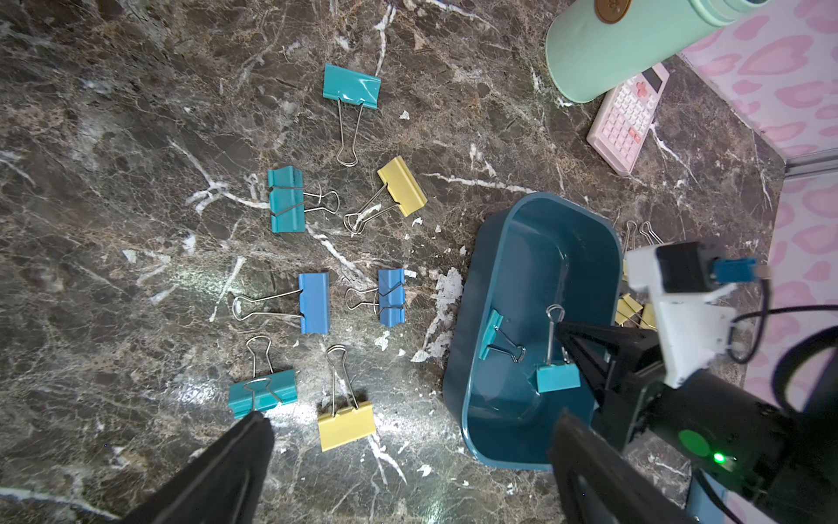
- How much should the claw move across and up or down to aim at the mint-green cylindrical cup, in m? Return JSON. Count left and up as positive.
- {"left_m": -0.203, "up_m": 0.133}
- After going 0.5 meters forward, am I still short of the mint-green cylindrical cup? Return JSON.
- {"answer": false}
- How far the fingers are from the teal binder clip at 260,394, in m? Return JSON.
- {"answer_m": 0.195}
